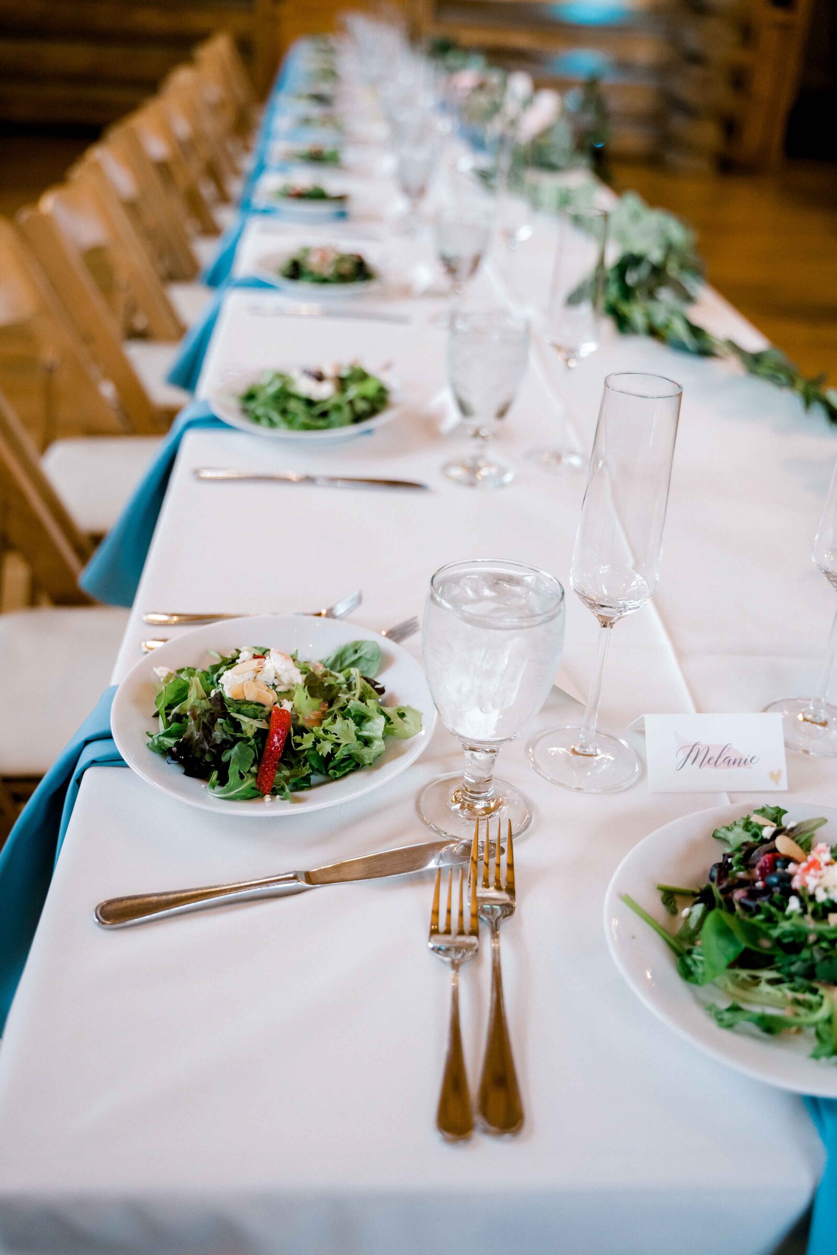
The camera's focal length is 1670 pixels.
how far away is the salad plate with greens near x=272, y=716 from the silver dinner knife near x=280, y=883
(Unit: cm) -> approximately 10.1 cm
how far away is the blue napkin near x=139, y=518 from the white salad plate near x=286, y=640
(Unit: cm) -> approximately 41.7 cm
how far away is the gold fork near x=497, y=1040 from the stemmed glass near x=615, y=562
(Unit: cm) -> approximately 31.1 cm
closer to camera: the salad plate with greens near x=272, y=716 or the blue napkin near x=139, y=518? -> the salad plate with greens
